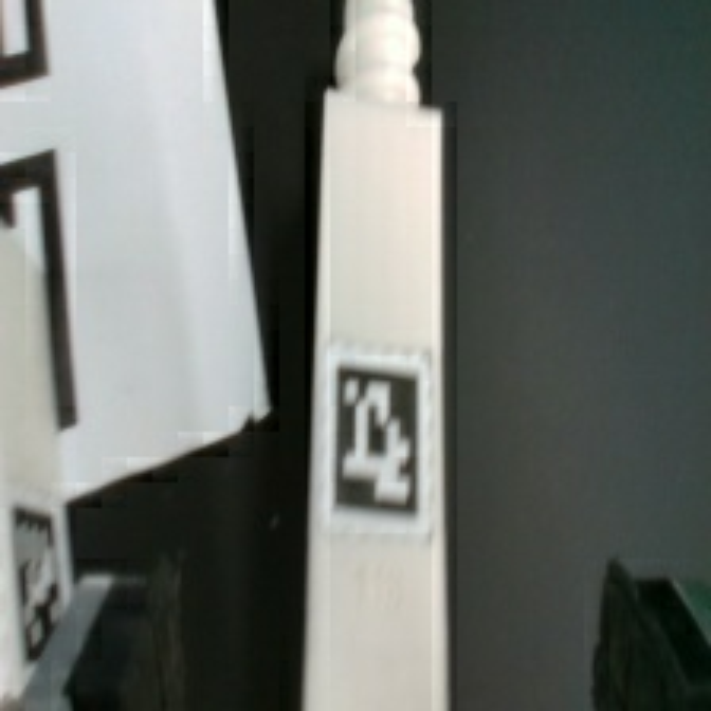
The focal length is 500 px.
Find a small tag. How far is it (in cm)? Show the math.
Location: (376, 461)
Endpoints: (328, 438), (430, 438)
Apparent size = 430 − 328 = 102 px
True size ≈ 2.4 cm
Distance from the camera = focal length × true size ÷ apparent size = 500 × 2.4 ÷ 102 = 11.8 cm
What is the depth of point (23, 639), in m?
0.107
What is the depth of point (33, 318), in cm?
13.4
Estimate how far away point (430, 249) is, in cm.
12.6
